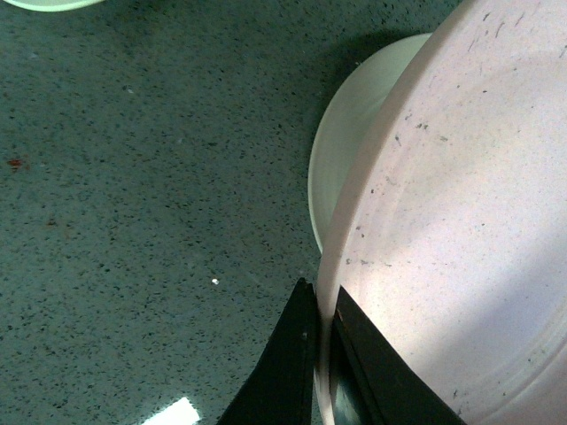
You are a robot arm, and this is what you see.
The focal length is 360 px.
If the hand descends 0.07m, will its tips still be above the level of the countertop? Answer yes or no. Yes
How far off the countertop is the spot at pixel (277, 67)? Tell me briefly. Measured up from the countertop, the spot at pixel (277, 67) is at 0.000m.
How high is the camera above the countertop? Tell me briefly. The camera is 0.253m above the countertop.
